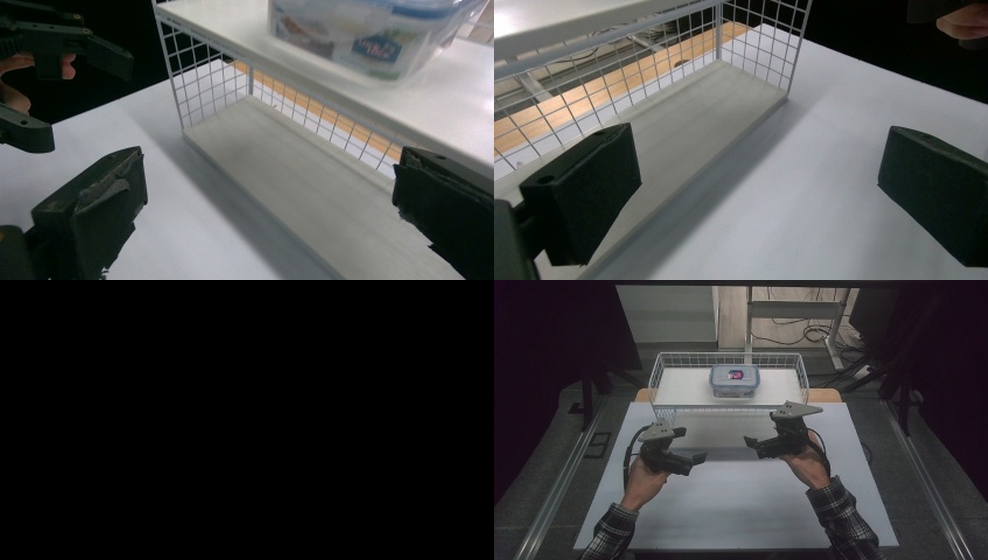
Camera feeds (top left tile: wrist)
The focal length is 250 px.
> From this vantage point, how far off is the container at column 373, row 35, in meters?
0.143 meters
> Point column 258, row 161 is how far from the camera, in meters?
0.364 meters
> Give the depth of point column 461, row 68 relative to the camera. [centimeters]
17.9 centimeters
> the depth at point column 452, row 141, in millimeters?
125 millimeters
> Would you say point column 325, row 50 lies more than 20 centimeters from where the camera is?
No
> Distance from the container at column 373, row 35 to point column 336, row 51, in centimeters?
2.7 centimeters
